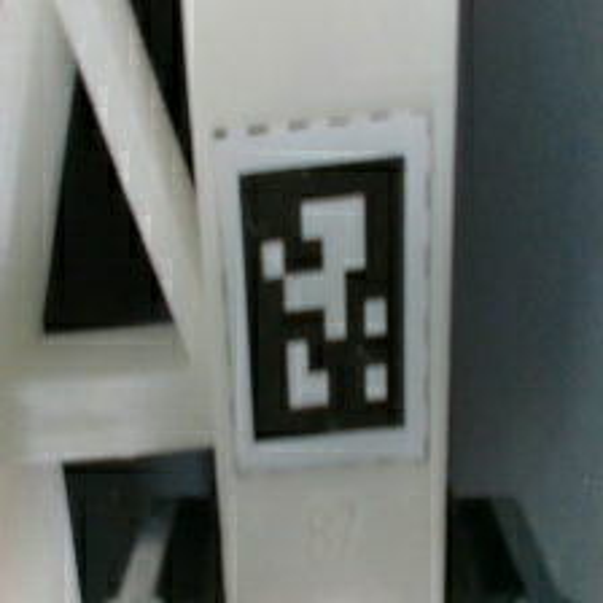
Question: How far are the spot at pixel (582, 162) and the spot at pixel (149, 440) from each other? Use centimetres. Leave out the unit.
Answer: 8.2

Question: Pick the nearer of the spot at pixel (566, 114) and the spot at pixel (394, 402).
Answer: spot at pixel (394, 402)

Question: Does the spot at pixel (582, 162) lie beyond 18 cm of the camera?
Answer: No

Question: How far away from the viewer does the spot at pixel (149, 440) sit? Use centimetres. Leave out the unit.
Answer: 6.6

Question: What is the distance between the camera and the spot at pixel (464, 450)? Use centimetres. Leave out the unit.
Answer: 9.0

